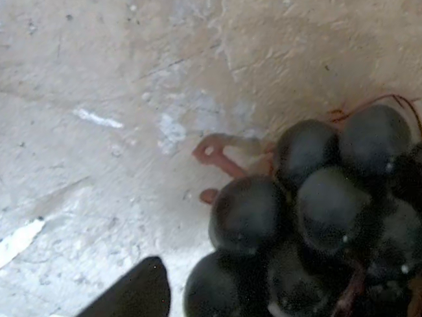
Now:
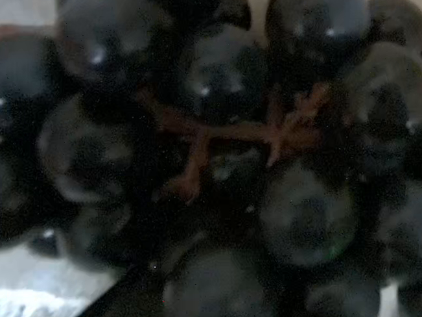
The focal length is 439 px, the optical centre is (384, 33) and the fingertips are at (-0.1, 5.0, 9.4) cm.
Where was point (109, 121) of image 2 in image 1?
[316, 271]
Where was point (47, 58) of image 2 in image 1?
[275, 210]
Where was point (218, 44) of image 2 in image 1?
[397, 221]
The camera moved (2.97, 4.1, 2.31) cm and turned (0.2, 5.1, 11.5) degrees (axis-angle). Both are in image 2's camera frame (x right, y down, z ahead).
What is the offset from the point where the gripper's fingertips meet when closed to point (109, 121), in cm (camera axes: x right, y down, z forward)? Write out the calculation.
Match in image 1: (316, 271)
Lens distortion: small
Without the rotation = (316, 271) rotated by (-0.2, -5.1, -11.5) degrees = (326, 289)
Disparity in x = 326 - 109 = 217 px
Pixels from centre = 326 - 384 = -58 px
Depth = (focal length * move right - pixels from centre * move ahead) / disparity = (439 * 2.97 - (-58) * 2.31) / 217 = (1303.83 - (-133.98)) / 217 = 1437.81 / 217 = 6.6 cm
Right of the camera = (x - centre x) * depth / focal length = (109 - 384) * 6.6 / 439 = -4.1 cm
Down from the camera = (y - centre y) * depth / focal length = (121 - 33) * 6.6 / 439 = 1.3 cm
Offset = (right, down, depth) - fingertips = (-4.1, 1.3, 6.6) - (-0.1, 5.0, 9.4) = (-4.0, -3.7, -2.8) cm
Between the fingers? no
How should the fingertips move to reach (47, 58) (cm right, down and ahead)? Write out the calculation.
Match in image 1: (275, 210)
Lens distortion: small
Without the rotation = (275, 210) rotated by (-0.2, -5.1, -11.5) degrees = (272, 238)
Disparity in x = 272 - 47 = 225 px
Pixels from centre = 272 - 384 = -112 px
Depth = (focal length * move right - pixels from centre * move ahead) / disparity = (439 * 2.97 - (-112) * 2.31) / 225 = (1303.83 - (-258.72)) / 225 = 1562.55 / 225 = 6.9 cm
Right of the camera = (x - centre x) * depth / focal length = (47 - 384) * 6.9 / 439 = -5.3 cm
Down from the camera = (y - centre y) * depth / focal length = (58 - 33) * 6.9 / 439 = 0.4 cm
Offset = (right, down, depth) - fingertips = (-5.3, 0.4, 6.9) - (-0.1, 5.0, 9.4) = (-5.2, -4.6, -2.5) cm
Between the fingers? no
